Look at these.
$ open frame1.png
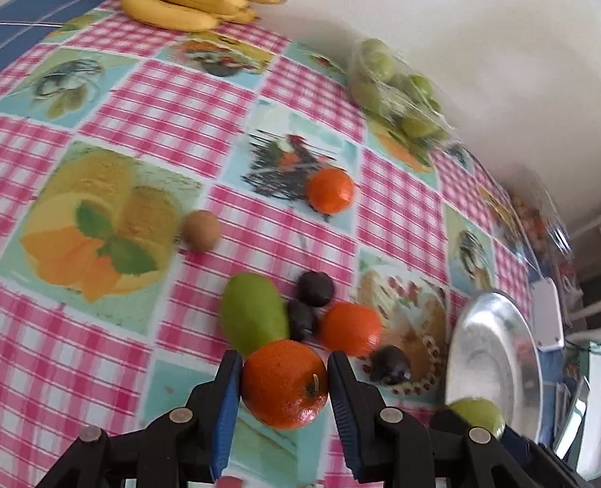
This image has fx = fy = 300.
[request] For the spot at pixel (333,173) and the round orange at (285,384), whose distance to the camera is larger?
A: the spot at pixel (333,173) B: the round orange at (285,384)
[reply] A: the spot at pixel (333,173)
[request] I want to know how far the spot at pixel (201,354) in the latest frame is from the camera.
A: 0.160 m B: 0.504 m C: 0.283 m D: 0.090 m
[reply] A: 0.160 m
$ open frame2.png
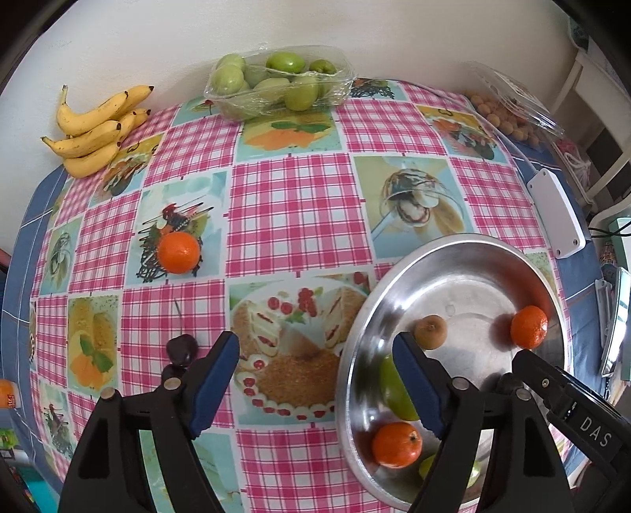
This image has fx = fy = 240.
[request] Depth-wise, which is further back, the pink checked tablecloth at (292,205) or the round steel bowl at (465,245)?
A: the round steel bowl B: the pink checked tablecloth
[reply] B: the pink checked tablecloth
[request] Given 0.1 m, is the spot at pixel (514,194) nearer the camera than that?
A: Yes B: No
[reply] B: No
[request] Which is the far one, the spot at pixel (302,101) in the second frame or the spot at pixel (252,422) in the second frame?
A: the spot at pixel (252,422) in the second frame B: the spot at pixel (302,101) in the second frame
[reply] B: the spot at pixel (302,101) in the second frame
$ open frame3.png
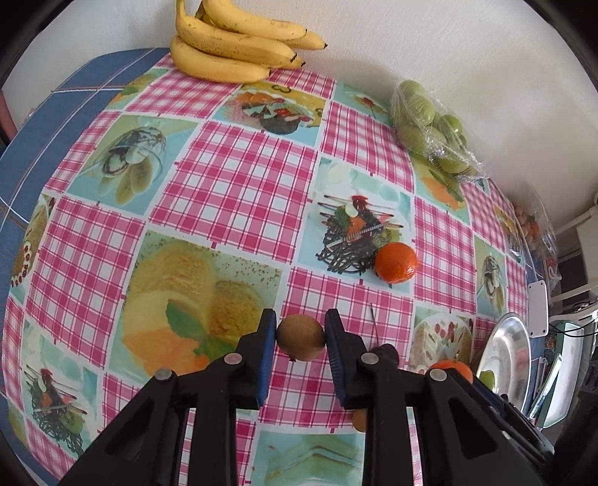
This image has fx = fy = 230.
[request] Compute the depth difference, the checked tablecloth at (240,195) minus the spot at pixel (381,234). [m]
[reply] -0.028 m
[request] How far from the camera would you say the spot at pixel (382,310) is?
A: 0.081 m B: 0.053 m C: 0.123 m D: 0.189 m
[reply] D: 0.189 m
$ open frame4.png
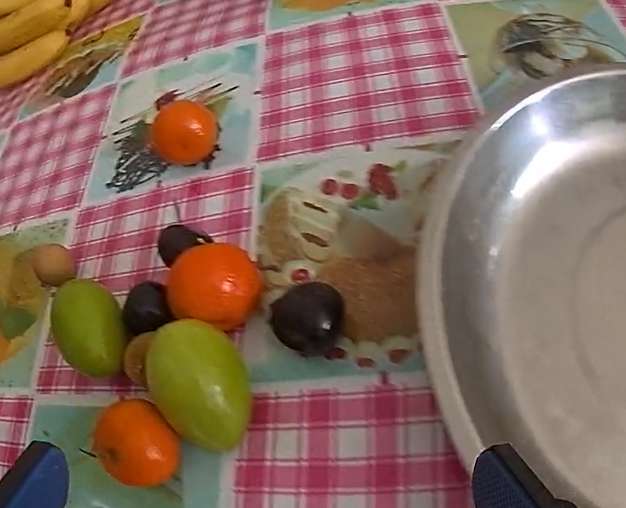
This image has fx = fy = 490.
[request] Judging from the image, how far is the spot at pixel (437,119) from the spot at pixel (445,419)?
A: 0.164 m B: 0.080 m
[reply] A: 0.164 m
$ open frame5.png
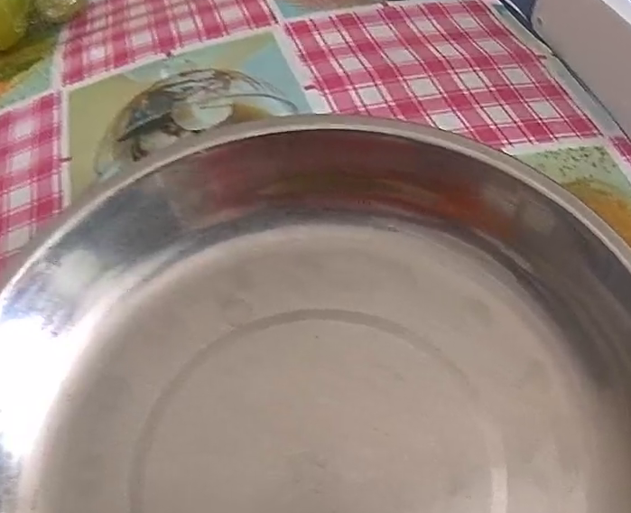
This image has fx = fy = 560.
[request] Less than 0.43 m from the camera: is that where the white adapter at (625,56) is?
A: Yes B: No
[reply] A: Yes
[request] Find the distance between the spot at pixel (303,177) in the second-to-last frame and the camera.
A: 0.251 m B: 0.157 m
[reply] A: 0.251 m
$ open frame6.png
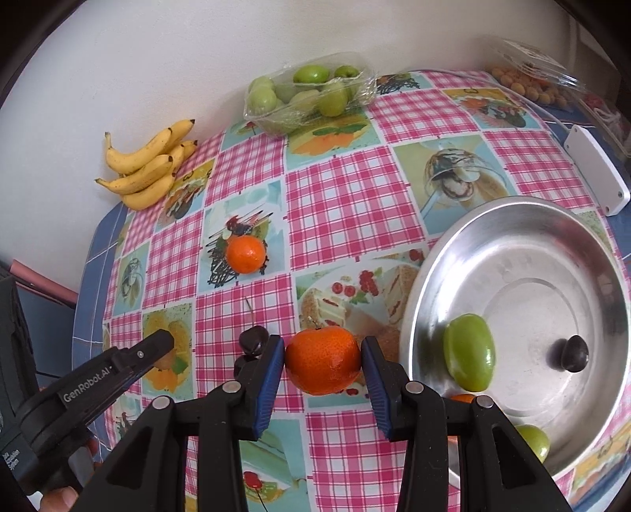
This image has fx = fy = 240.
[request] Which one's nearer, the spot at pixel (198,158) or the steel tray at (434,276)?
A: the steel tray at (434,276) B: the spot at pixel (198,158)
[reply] A: the steel tray at (434,276)
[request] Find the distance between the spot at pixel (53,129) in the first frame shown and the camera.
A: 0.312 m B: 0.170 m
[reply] B: 0.170 m
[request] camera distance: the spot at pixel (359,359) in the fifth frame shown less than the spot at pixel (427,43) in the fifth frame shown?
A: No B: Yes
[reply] B: Yes
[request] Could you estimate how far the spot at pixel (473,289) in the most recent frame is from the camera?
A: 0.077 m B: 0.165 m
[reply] B: 0.165 m
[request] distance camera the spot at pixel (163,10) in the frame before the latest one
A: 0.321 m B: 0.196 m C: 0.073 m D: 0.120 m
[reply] A: 0.321 m
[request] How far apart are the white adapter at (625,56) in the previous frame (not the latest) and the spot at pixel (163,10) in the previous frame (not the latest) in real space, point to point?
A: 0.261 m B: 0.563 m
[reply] A: 0.261 m
